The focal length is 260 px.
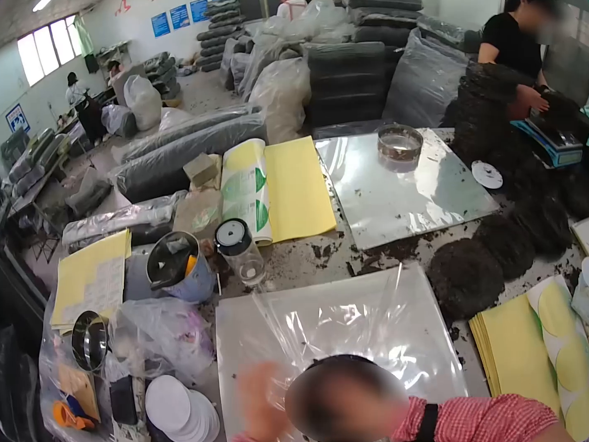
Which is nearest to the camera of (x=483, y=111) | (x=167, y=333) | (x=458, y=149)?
(x=167, y=333)

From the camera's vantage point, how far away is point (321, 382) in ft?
1.202

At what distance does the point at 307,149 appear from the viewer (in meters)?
0.931

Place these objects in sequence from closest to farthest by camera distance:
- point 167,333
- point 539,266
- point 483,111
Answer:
point 167,333
point 539,266
point 483,111

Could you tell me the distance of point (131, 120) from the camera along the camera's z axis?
294.3 centimetres

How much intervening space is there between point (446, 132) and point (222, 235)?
3.363ft

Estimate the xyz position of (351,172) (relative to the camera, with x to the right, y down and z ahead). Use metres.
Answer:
(0.189, -0.162, 0.831)

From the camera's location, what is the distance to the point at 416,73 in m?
1.671

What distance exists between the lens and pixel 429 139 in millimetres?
895

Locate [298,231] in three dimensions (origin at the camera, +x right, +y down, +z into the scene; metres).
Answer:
(0.011, 0.028, 0.711)

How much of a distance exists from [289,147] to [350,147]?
0.768 feet

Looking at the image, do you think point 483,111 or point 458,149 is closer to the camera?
point 483,111

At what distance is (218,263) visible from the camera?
69.8 cm

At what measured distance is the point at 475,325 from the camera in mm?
433

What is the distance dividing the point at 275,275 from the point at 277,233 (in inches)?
5.12

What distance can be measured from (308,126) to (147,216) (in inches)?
62.86

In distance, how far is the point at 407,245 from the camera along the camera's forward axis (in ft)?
2.072

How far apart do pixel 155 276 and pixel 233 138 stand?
665mm

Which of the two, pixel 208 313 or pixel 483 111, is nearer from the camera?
pixel 208 313

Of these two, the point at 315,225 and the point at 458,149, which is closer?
the point at 315,225

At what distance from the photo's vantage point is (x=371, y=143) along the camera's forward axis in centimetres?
95.8

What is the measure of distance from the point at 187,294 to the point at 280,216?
352mm

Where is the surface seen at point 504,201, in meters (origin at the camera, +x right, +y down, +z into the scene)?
(0.710, -0.073, 0.659)
